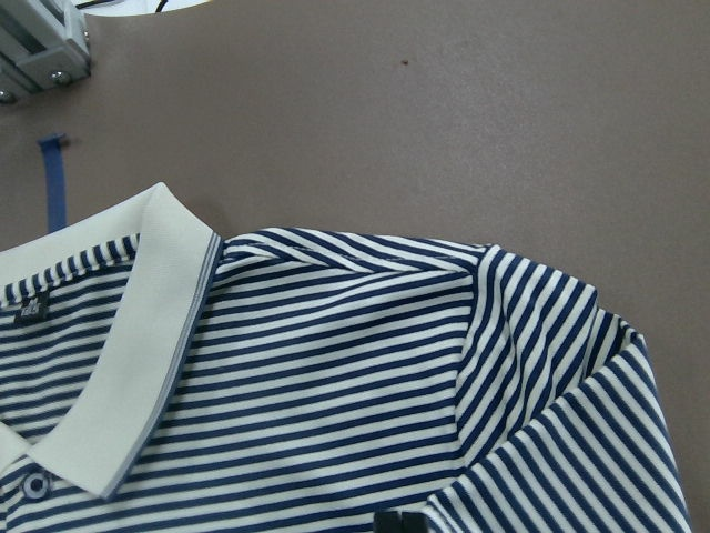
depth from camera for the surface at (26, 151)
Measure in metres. 0.269 m.
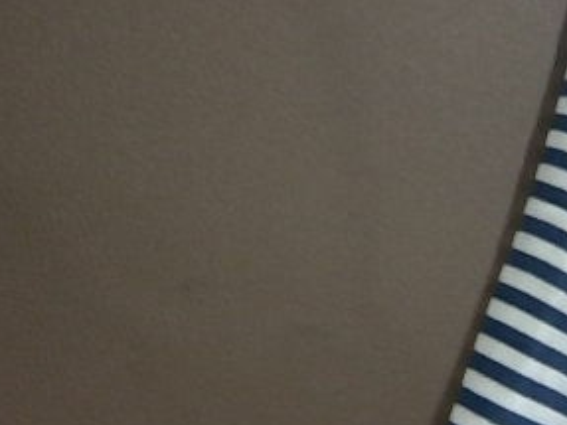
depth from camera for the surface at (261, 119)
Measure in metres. 0.158 m.
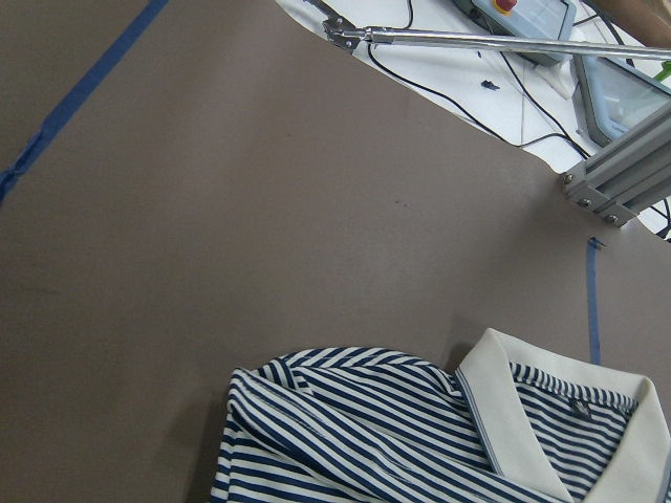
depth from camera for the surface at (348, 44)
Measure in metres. 0.559 m.
